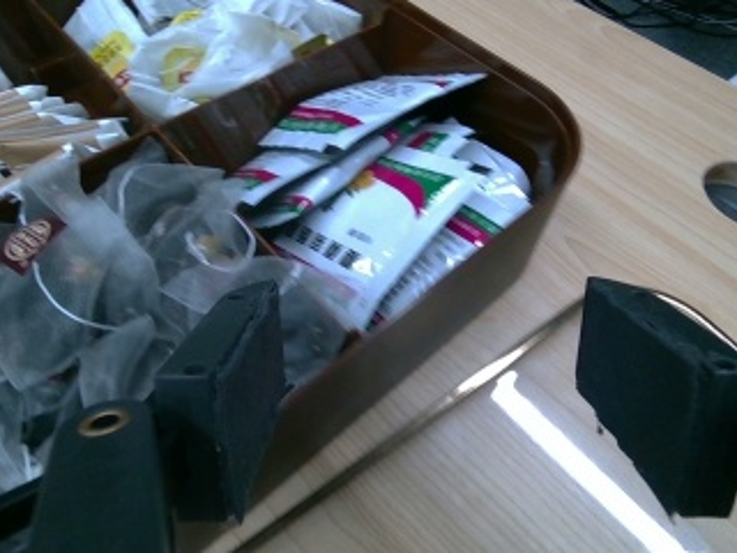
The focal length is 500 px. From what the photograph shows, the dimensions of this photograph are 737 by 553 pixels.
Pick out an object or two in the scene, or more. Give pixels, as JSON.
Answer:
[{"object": "box wall", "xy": [454, 312]}]

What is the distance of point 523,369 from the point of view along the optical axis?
0.659 ft

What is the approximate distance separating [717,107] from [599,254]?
0.502 feet

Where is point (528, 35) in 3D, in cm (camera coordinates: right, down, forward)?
(10.8, -16.2, 33.2)

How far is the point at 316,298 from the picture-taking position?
15.2 centimetres

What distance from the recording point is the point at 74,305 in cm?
14.8

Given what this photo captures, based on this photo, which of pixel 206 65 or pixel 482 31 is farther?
pixel 482 31

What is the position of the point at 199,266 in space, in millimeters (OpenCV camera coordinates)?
(-53, -3, 158)

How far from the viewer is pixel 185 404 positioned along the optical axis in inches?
2.64

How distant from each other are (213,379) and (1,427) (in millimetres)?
102

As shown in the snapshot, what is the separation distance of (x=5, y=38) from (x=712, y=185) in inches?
14.62

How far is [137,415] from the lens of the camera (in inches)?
2.57

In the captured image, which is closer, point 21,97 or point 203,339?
point 203,339

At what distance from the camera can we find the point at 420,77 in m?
0.24

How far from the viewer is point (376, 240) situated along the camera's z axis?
0.583 ft

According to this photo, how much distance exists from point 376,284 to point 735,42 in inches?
73.08

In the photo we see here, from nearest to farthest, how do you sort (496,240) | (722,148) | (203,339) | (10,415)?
1. (203,339)
2. (10,415)
3. (496,240)
4. (722,148)

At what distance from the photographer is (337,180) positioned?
0.630ft
